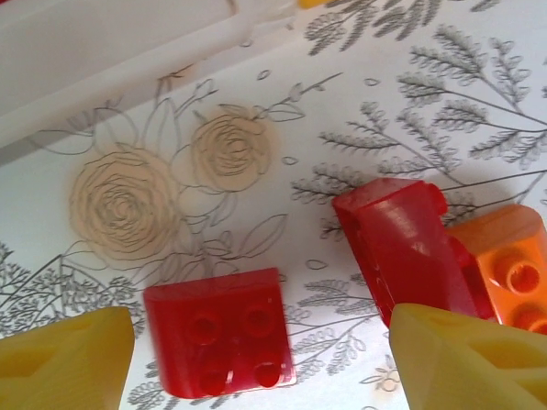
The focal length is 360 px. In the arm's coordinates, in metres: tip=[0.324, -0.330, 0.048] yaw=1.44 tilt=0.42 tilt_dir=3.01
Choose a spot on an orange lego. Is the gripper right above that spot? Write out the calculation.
Orange lego: at (506, 263)
Where the gripper would land: (263, 309)
Offset right in the image ~ 0.068 m
Offset up in the image ~ 0.013 m
Image right, in the arm's axes = (cos(yaw), sin(yaw)) = (cos(1.44), sin(1.44)) = (0.130, 0.991)
Image up, in the arm's axes = (-sin(yaw), cos(yaw)) = (-0.991, 0.130)
Move = offset right * image right + offset up * image up = 0.068 * (0.130, 0.991) + 0.013 * (-0.991, 0.130) = (-0.004, 0.069) m
New position = tip + move = (0.324, -0.330) + (-0.004, 0.069) = (0.320, -0.261) m
Length of the move = sqrt((-0.004)**2 + 0.069**2) = 0.069 m
Lined up (within 0.02 m)? 0.069 >= 0.02, so no
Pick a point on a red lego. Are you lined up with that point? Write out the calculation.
Red lego: at (219, 332)
Where the gripper would land: (263, 309)
Offset right in the image ~ -0.013 m
Offset up in the image ~ -0.008 m
Image right, in the arm's axes = (cos(yaw), sin(yaw)) = (cos(1.44), sin(1.44)) = (0.130, 0.991)
Image up, in the arm's axes = (-sin(yaw), cos(yaw)) = (-0.991, 0.130)
Move = offset right * image right + offset up * image up = -0.013 * (0.130, 0.991) + (-0.008) * (-0.991, 0.130) = (0.006, -0.014) m
New position = tip + move = (0.324, -0.330) + (0.006, -0.014) = (0.330, -0.344) m
Length of the move = sqrt(0.006**2 + (-0.014)**2) = 0.015 m
Lined up (within 0.02 m)? 0.015 < 0.02, so yes
